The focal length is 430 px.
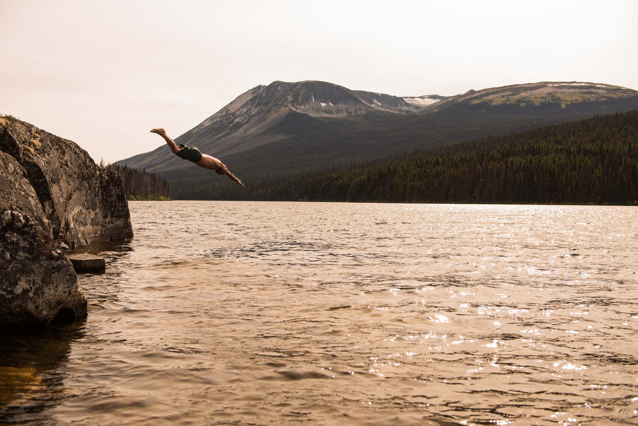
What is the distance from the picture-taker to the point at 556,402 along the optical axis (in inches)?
214

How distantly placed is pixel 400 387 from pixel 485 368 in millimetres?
1610

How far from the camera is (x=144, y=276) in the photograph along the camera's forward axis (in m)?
14.2

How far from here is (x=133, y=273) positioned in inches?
579

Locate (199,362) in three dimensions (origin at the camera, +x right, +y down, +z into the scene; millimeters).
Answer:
(-1858, 2336, 6664)

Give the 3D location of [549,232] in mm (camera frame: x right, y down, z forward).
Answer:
(18915, 1603, 35062)

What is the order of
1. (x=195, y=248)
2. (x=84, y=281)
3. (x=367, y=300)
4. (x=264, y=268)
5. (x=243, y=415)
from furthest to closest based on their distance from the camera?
(x=195, y=248)
(x=264, y=268)
(x=84, y=281)
(x=367, y=300)
(x=243, y=415)

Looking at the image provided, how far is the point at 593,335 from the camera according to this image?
8297 mm

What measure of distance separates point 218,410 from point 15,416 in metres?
2.25

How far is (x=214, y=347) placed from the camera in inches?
293

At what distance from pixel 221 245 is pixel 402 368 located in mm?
18542

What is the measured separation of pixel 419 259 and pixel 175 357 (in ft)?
45.8

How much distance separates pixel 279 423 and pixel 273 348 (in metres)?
2.55

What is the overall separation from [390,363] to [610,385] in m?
3.05

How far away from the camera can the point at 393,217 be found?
195 ft

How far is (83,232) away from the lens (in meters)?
20.3

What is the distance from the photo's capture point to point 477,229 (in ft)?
128

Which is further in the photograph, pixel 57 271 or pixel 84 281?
pixel 84 281

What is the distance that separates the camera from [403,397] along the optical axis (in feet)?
18.4

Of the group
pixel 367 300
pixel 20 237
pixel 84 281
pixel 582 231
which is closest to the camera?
pixel 20 237

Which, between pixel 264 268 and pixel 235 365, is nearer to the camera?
pixel 235 365

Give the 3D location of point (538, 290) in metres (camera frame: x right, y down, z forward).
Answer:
(6.46, 2.29, 12.59)

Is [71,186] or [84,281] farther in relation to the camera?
[71,186]
